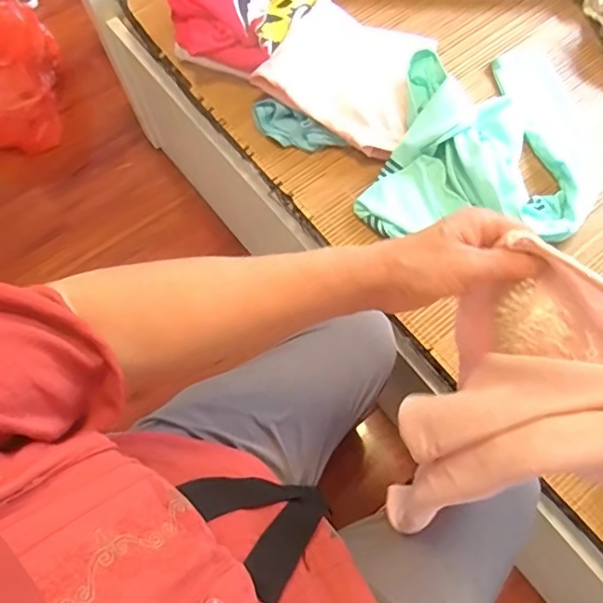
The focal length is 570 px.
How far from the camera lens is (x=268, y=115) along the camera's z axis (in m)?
0.845

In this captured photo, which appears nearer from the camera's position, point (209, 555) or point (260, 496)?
point (209, 555)

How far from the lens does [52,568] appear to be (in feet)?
0.812

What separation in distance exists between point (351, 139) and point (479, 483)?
55.6cm

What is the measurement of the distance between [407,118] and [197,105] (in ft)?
1.067

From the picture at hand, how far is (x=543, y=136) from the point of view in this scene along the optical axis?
2.729 ft

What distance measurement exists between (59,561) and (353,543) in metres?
0.362

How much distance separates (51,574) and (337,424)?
411mm

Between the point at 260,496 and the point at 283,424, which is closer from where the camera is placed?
the point at 260,496

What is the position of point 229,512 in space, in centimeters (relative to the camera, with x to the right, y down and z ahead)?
(-5.0, 14.9, 40.2)

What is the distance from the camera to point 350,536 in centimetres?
56.7

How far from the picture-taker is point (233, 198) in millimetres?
1354

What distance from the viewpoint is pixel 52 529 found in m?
0.260

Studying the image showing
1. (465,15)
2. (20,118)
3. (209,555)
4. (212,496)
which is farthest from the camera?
(20,118)

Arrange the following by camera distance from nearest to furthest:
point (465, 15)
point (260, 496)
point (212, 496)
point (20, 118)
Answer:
point (212, 496)
point (260, 496)
point (465, 15)
point (20, 118)

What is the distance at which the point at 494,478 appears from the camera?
375mm

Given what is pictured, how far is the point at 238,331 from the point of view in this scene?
0.406 m

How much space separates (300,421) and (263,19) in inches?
22.96

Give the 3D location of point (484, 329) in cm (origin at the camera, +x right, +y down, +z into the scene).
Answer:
(15.1, 2.3, 46.0)

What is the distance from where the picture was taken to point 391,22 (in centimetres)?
93.3

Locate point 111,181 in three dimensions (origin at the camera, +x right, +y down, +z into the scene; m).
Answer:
(-0.442, -0.280, 1.381)

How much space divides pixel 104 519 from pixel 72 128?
1.369m

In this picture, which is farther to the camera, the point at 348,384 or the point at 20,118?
the point at 20,118
